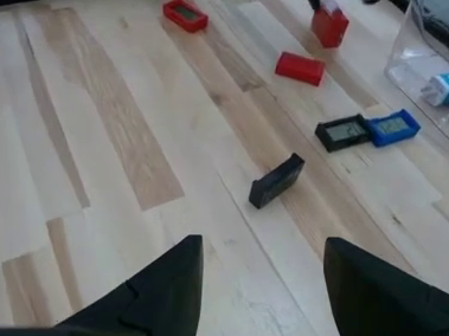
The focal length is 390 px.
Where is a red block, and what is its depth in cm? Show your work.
Pixel: (301, 68)
Endpoints: (278, 61), (323, 74)
Size in pixels = sqrt((323 - 278)**2 + (74 - 61)**2) = 47 px
Actual size ~ 6.2 cm
Depth = focal length * actual size / size in pixels = 390 * 6.2 / 47 = 51.4 cm
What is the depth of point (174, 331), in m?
0.073
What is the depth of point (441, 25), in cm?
61.7
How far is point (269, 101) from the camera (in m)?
0.492
